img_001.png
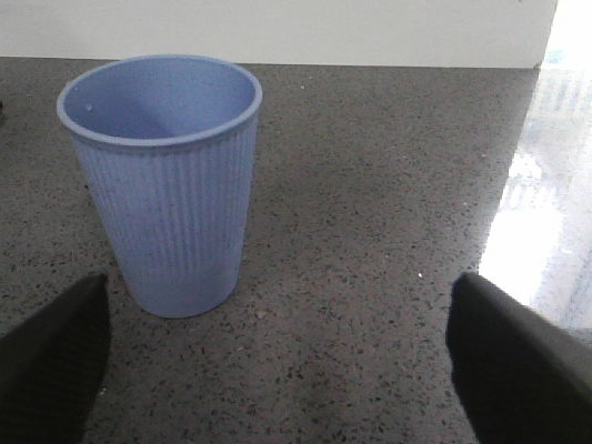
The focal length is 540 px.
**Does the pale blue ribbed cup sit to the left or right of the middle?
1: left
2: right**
1

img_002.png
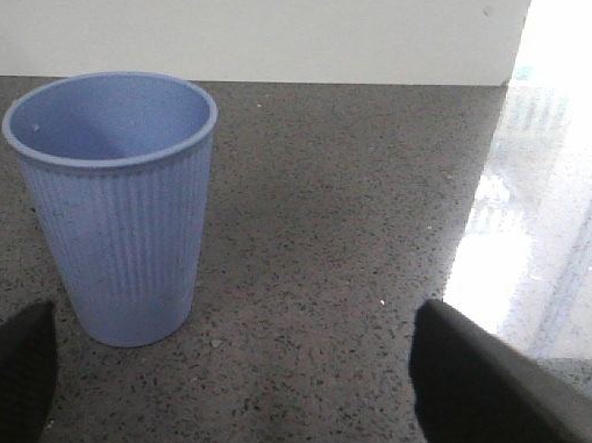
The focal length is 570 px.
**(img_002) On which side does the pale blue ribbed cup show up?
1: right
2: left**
2

